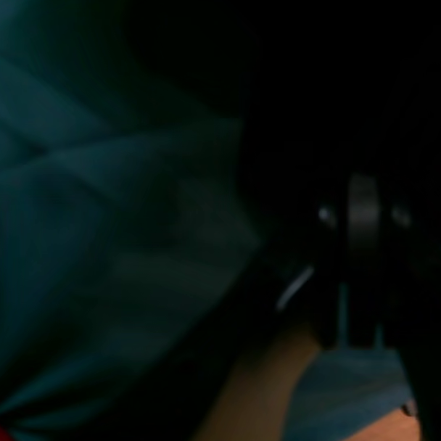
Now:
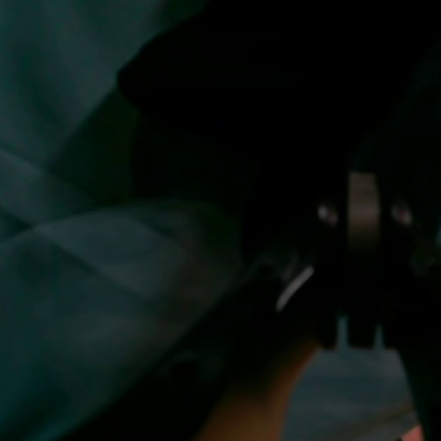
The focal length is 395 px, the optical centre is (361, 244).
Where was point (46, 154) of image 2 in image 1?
[63, 76]
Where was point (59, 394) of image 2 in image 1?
[71, 324]
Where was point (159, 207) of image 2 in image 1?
[178, 140]
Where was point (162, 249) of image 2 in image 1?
[180, 185]
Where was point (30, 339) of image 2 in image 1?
[44, 268]
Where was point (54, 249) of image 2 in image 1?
[69, 177]
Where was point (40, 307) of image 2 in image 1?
[54, 236]
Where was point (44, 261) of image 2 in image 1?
[59, 189]
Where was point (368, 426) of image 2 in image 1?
[381, 382]
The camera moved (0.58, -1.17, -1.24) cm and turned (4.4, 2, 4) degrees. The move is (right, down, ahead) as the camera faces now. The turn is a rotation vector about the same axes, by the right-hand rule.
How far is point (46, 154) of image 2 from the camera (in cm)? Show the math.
In image 1: (63, 76)
Lens distortion: small
With the camera's turn undone = (63, 76) rotated by (-4.4, -2, -4) degrees = (39, 128)
Parallax in y = 128 − 154 = -26 px
Pixels from centre = 128 − 244 = -116 px
Depth = (focal length × move down − pixels from centre × move ahead) / parallax = (395 × (-1.17) − (-116) × (-1.24)) / (-26) = (-462.15 − 143.84) / (-26) = -605.99 / (-26) = 23.3 cm
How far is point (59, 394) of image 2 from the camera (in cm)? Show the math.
In image 1: (71, 324)
Lens distortion: small
With the camera's turn undone = (71, 324) rotated by (-4.4, -2, -4) degrees = (50, 380)
Parallax in y = 380 − 394 = -14 px
Pixels from centre = 380 − 244 = 136 px
Depth = (focal length × move down − pixels from centre × move ahead) / parallax = (395 × (-1.17) − 136 × (-1.24)) / (-14) = (-462.15 − (-168.64)) / (-14) = -293.51 / (-14) = 21.0 cm
